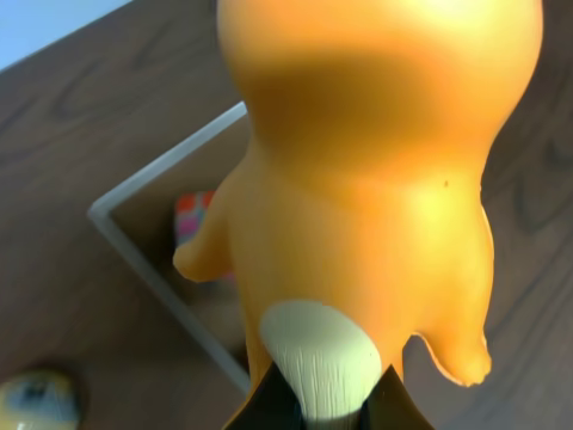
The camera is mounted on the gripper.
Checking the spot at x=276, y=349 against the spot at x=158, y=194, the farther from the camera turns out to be the spot at x=158, y=194.
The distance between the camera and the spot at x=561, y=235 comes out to 0.348 metres.
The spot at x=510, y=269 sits 0.336 metres from the camera.
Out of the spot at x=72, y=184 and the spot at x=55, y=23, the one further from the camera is the spot at x=55, y=23.
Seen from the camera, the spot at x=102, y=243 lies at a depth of 0.378 metres.
